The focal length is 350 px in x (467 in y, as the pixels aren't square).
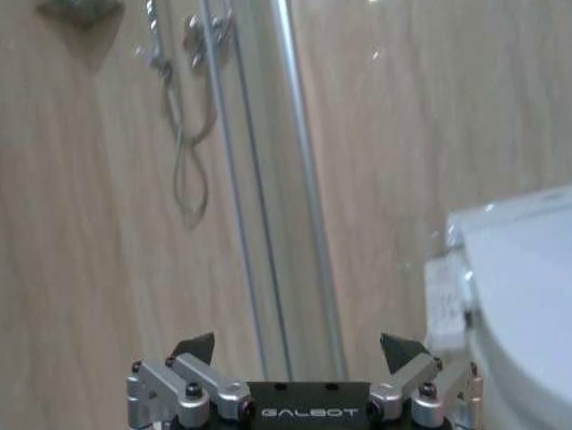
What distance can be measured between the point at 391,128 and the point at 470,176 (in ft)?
0.750

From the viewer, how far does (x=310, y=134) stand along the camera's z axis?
105.9cm

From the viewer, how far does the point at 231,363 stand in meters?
1.176

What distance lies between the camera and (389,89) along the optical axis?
98.3cm

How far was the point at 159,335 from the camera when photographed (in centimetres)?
127.6

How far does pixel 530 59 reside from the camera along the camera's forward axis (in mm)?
869

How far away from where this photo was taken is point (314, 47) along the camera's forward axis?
104.6 centimetres

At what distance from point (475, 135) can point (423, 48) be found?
0.223 m

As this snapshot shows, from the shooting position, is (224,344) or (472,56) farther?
(224,344)

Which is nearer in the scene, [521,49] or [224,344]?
[521,49]

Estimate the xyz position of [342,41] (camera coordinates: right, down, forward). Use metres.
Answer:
(0.163, -0.377, 1.018)

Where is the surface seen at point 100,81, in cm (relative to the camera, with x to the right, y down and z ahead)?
(-69.7, -37.6, 129.2)

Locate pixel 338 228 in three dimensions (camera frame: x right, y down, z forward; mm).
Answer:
(157, 30, 1053)

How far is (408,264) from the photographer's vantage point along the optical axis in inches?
38.99

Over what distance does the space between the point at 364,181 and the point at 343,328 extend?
13.43 inches

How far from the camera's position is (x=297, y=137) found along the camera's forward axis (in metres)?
1.039

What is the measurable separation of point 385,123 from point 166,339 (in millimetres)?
942

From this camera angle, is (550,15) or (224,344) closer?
(550,15)

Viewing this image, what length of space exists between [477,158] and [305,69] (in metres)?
0.513

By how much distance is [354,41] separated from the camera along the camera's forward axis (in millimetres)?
1008

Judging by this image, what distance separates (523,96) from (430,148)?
22.9cm
